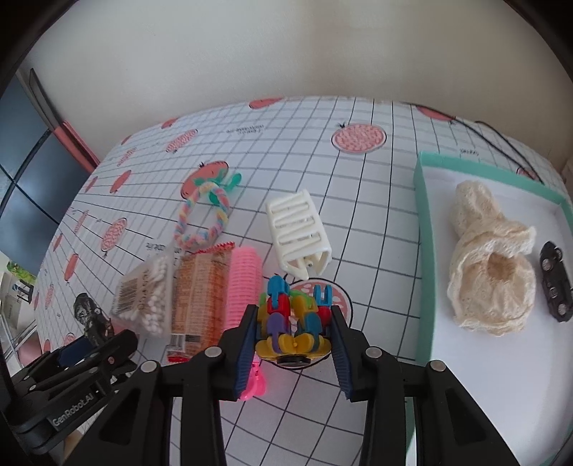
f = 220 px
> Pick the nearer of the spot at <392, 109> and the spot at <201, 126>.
The spot at <392, 109>
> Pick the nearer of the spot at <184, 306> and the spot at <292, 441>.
The spot at <292, 441>
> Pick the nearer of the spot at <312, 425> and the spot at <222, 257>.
The spot at <312, 425>
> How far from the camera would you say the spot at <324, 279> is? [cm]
16.0 cm
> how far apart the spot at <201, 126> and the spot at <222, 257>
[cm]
33.6 cm
